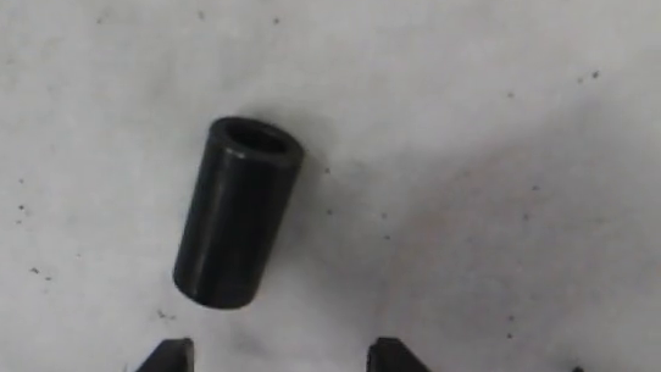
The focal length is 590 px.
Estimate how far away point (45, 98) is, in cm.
12.1
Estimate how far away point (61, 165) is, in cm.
12.7
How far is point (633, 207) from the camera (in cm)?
11.2
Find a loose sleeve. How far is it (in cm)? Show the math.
Pixel: (238, 214)
Edges: (211, 308), (262, 122)
Apparent size = √((262 − 211)² + (308 − 122)²) = 193 px
Real size ≈ 3.9 cm
Distance = focal length × real size ÷ apparent size = 590 × 3.9 ÷ 193 = 11.9 cm
